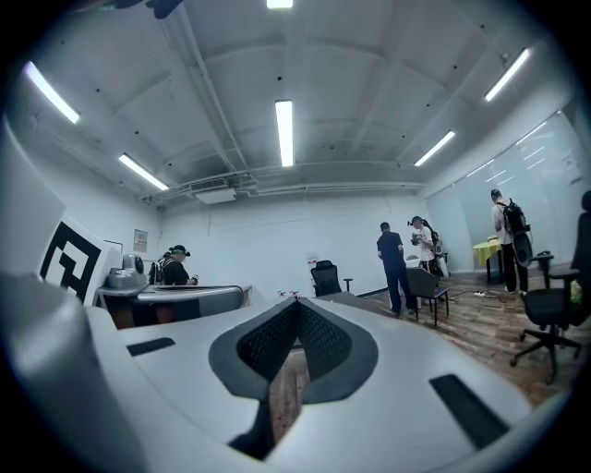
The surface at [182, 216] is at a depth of 3749 millimetres.
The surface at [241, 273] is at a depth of 3408 millimetres.
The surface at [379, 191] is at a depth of 4000 millimetres.
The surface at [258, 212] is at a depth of 3797 millimetres.
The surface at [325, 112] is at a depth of 2338 millimetres.
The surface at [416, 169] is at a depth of 3801 millimetres.
